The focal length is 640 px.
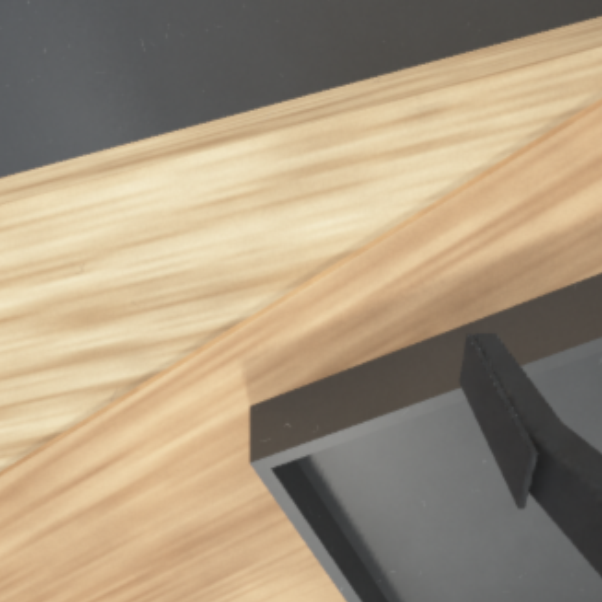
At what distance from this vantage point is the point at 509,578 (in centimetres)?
23.7

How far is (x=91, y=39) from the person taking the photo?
861 mm

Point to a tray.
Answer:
(496, 567)

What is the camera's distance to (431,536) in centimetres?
22.2

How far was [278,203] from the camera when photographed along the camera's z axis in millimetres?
157

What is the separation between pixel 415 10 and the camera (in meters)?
0.876

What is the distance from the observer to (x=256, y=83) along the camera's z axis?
917 mm

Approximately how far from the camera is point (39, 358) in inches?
7.04

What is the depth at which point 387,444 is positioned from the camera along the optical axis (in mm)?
198
